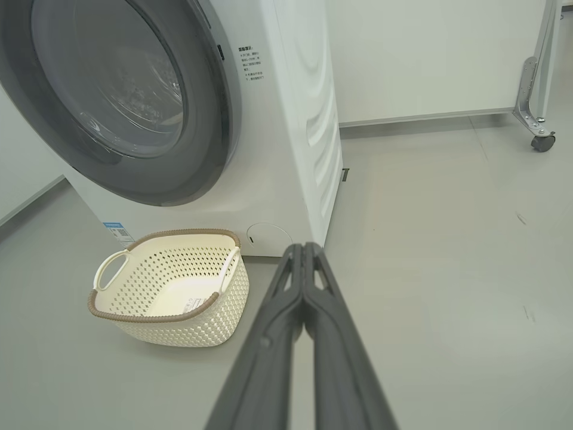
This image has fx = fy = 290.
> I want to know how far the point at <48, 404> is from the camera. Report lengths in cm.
58.7
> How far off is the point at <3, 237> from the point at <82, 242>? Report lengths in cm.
47.9
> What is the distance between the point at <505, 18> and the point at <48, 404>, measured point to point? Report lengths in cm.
146.1
